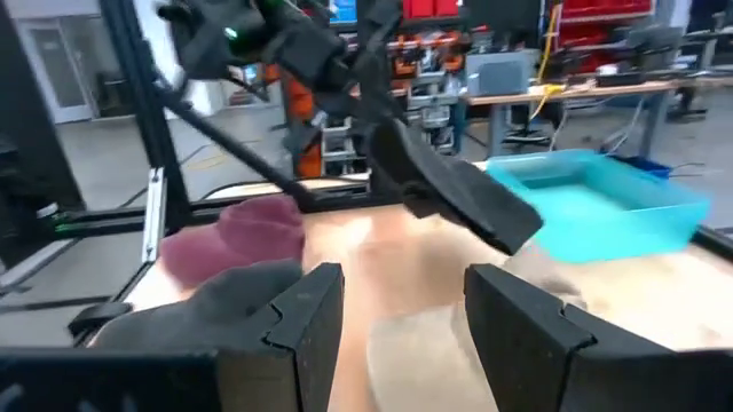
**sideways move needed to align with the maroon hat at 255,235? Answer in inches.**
Left 6.3 in.

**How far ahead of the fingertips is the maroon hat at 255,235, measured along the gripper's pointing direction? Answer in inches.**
About 13.8 in.

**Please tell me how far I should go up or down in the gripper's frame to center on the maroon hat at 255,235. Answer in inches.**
Down 5.8 in.

